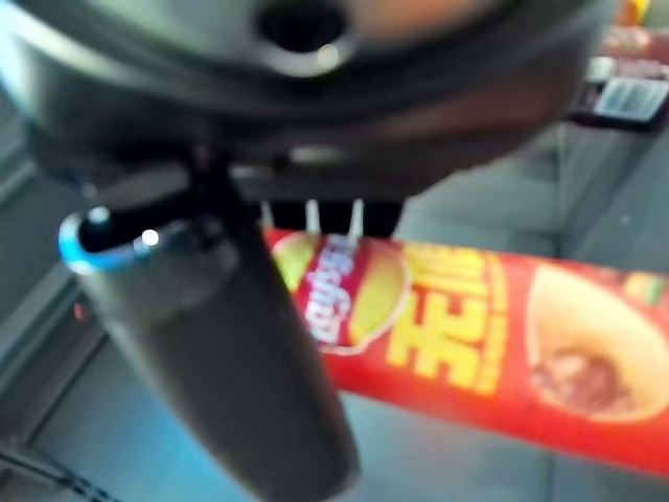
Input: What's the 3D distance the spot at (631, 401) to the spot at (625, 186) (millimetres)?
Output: 318 mm
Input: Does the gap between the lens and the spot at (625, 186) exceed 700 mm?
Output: No
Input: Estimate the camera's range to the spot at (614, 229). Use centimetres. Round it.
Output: 29 cm
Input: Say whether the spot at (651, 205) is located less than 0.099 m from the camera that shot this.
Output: No
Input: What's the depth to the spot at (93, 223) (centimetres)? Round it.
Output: 5 cm
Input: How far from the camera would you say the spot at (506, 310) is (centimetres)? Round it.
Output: 7 cm
